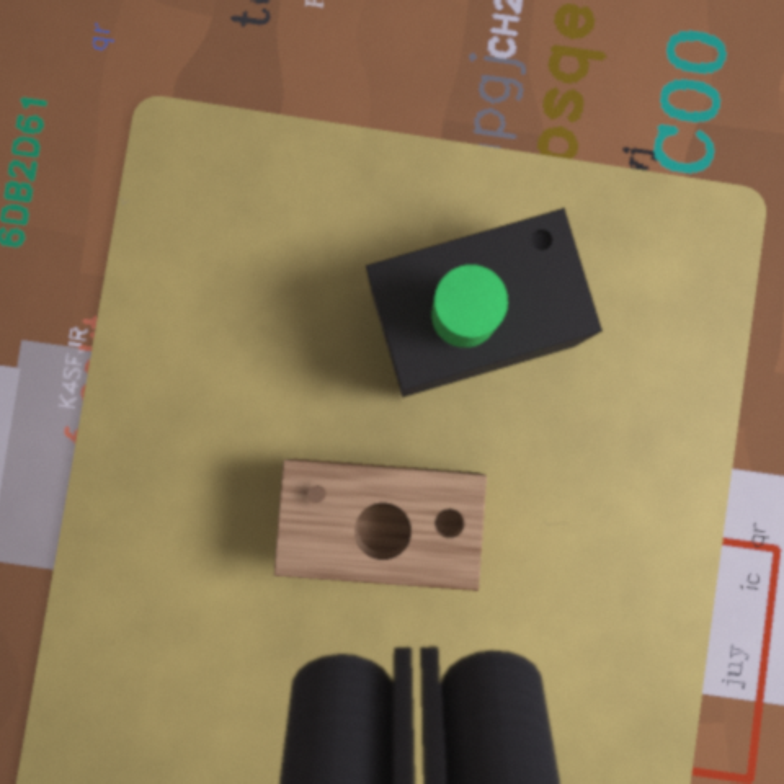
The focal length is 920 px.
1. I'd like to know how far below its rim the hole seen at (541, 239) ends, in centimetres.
0.5 cm
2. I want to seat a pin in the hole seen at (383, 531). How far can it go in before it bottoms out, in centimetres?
2.4 cm
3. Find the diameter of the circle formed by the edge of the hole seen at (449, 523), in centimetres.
1.1 cm
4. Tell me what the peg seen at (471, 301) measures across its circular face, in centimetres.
2.4 cm
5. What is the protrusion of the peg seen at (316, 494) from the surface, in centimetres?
0.6 cm
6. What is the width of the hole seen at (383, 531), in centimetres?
2.2 cm
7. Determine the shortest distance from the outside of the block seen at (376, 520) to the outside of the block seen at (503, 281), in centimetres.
2.9 cm
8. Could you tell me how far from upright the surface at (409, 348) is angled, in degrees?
90 deg
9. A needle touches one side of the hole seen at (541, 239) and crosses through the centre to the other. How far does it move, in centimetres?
0.8 cm
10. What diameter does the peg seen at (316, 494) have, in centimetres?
0.6 cm
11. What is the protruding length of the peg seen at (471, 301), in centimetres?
3.3 cm
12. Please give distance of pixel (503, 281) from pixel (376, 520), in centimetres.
11.0 cm
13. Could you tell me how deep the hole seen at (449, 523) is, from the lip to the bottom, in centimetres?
1.5 cm
